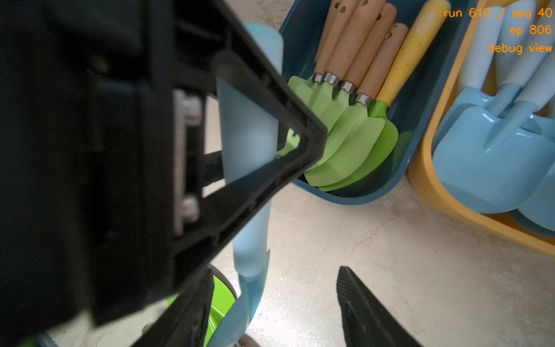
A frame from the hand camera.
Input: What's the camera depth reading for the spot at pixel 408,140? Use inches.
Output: 7 inches
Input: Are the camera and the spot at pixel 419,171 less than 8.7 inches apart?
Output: yep
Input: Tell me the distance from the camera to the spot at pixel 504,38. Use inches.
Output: 8 inches
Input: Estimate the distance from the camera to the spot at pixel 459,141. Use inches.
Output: 7 inches
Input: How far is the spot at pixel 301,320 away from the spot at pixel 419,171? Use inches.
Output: 7 inches
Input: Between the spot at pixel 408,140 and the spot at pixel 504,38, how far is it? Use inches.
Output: 6 inches
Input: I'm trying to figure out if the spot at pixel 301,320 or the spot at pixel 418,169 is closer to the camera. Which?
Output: the spot at pixel 418,169
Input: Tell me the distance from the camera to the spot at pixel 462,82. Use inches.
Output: 8 inches
